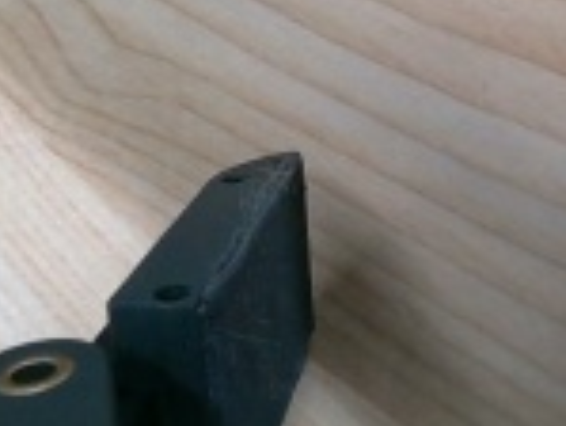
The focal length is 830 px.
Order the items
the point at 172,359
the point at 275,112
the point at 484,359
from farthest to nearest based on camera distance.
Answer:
the point at 275,112 → the point at 484,359 → the point at 172,359

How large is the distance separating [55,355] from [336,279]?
47 millimetres

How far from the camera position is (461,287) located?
10.7 centimetres

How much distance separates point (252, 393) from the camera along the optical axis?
77 millimetres

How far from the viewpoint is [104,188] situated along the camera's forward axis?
0.408 ft

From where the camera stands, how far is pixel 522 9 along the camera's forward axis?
0.126 m

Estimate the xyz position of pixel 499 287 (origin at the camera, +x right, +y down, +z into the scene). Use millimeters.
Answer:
(28, 10, 106)

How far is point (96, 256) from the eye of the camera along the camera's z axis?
0.119 m

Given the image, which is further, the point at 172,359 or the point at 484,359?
the point at 484,359

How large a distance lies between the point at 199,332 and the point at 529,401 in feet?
0.164

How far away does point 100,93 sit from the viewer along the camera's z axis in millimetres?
133

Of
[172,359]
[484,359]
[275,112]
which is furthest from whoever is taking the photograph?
[275,112]

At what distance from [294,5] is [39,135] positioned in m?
0.043

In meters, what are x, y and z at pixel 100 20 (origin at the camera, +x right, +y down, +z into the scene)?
(-0.028, -0.031, 0.140)

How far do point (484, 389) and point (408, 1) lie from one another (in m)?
0.064

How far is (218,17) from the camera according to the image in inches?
5.35

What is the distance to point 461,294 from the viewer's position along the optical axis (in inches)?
4.18

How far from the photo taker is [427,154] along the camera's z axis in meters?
0.117

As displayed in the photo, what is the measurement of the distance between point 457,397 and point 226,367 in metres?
0.041

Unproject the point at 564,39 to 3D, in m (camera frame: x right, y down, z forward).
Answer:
(0.043, -0.027, 0.122)

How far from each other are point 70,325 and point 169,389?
0.050m
